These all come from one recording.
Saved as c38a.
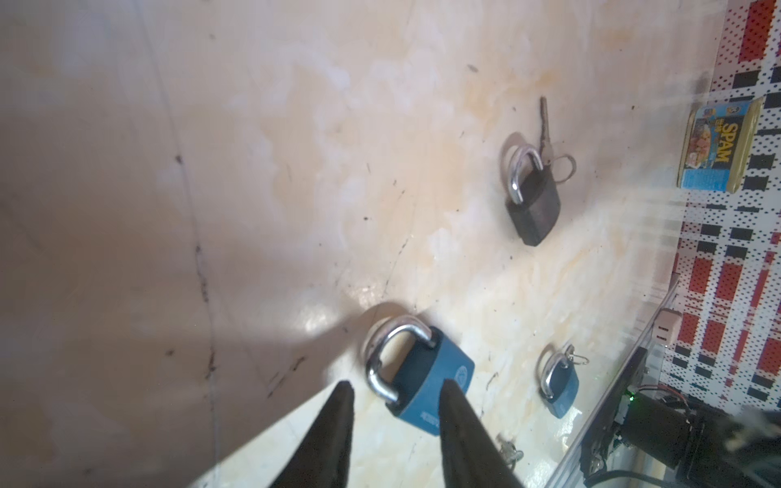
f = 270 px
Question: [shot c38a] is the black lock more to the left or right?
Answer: right

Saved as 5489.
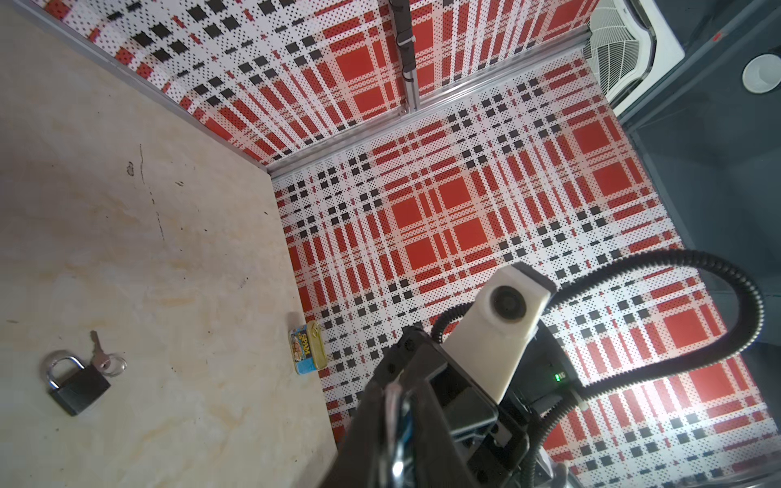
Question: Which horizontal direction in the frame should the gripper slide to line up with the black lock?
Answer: left

